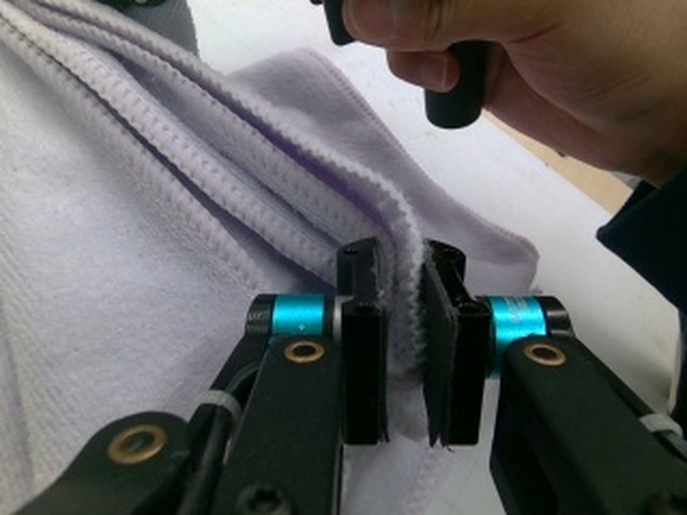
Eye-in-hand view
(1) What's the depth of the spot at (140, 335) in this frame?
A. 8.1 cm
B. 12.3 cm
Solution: B
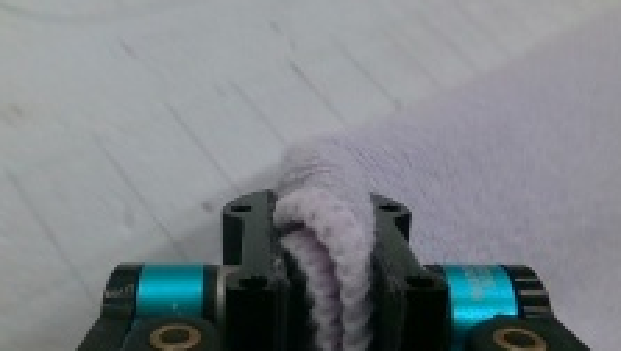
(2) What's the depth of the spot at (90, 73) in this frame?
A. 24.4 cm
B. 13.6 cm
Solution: B
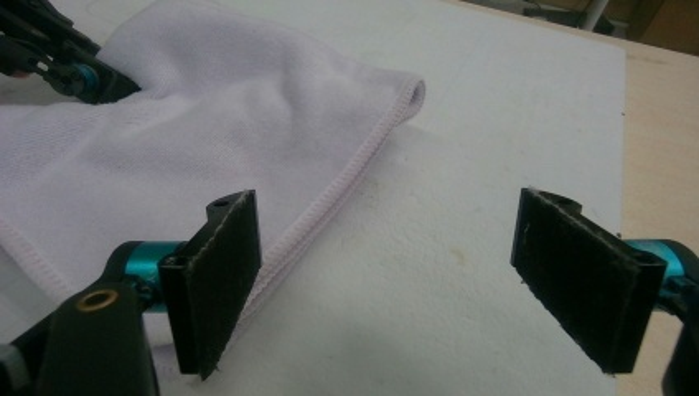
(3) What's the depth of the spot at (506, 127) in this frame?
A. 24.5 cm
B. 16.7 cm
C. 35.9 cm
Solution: A
